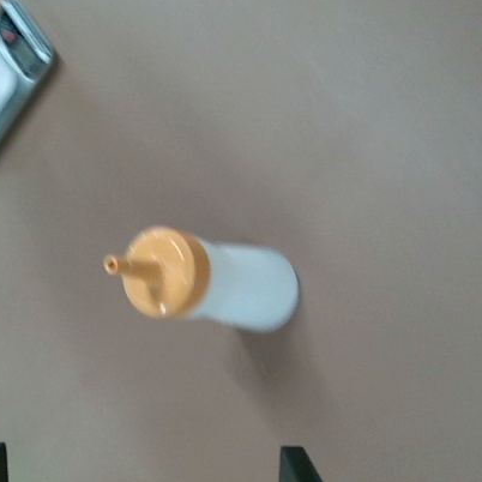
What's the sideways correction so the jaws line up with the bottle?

0.5 in right

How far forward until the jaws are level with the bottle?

4.2 in

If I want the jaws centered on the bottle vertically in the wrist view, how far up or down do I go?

2.1 in up

